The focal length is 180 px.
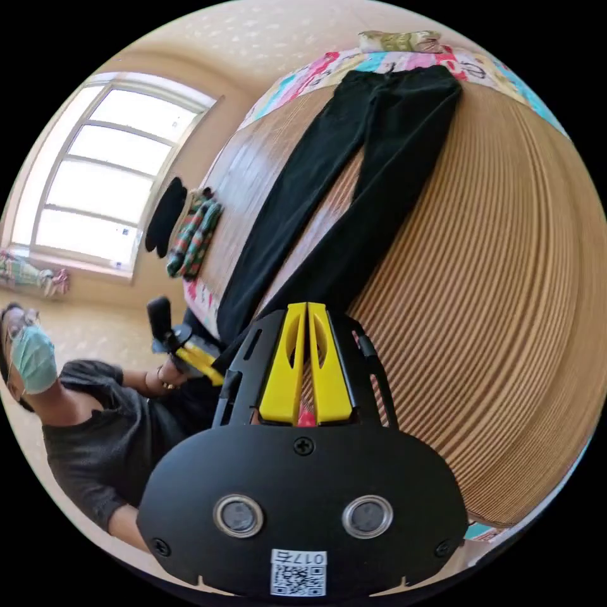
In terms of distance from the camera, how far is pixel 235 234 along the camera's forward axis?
0.51 m

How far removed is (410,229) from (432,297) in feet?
0.33

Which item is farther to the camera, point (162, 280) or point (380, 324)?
point (162, 280)

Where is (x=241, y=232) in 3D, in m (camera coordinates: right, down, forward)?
(-0.187, -0.230, 0.485)

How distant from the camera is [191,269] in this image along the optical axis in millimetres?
647

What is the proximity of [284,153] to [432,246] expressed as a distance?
51.9 centimetres

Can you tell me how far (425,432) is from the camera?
6.38 inches

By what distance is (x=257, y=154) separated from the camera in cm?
54.5

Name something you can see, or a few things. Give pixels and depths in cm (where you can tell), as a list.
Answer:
- dark garment (165, 214): 70.8 cm
- black pants (386, 183)
- small patterned pillow (398, 41)

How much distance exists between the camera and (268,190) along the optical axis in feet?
1.44

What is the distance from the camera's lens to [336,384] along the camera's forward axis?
0.07 m

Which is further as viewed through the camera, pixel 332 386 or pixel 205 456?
pixel 332 386

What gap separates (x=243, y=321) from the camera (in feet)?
1.35

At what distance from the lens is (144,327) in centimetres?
138.4

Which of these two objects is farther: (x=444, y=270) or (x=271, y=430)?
(x=444, y=270)

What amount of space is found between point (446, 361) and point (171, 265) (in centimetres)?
87.6

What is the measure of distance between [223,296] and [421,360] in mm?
495

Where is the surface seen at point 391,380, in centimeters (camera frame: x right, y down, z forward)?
(11.6, 9.4, 20.8)
